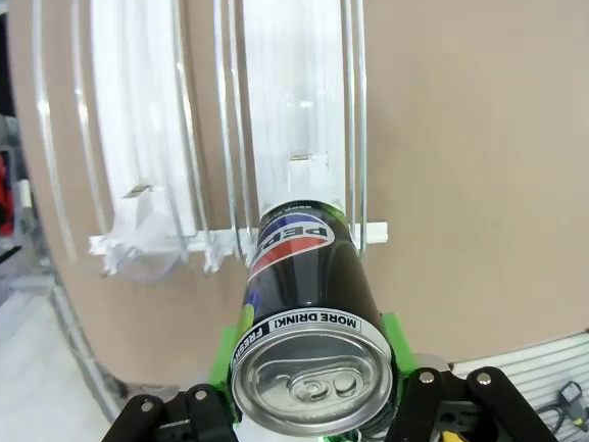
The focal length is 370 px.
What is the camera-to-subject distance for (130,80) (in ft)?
0.786

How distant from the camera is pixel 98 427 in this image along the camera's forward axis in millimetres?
1501

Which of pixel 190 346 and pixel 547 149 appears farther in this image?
pixel 190 346

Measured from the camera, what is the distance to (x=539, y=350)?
20.18 inches

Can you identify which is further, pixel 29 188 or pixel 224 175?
pixel 29 188

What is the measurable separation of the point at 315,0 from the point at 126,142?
0.171 metres

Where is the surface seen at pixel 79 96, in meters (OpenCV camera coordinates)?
(-0.170, -0.099, 0.247)

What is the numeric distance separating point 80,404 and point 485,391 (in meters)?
1.905

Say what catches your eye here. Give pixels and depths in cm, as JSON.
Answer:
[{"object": "red-white-blue round logo", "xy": [293, 242], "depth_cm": 16.0}]

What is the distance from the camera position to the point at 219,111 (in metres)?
0.253

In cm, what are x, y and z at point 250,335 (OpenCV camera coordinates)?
(-1.4, 3.7, 11.4)

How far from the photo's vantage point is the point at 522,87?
9.56 inches

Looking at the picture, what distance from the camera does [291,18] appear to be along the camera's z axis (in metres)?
0.226

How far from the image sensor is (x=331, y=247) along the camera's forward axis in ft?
0.513

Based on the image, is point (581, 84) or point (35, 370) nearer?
point (581, 84)

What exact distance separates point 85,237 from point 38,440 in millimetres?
1486

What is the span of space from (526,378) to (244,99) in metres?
0.650

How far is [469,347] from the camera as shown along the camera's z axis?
0.334 metres
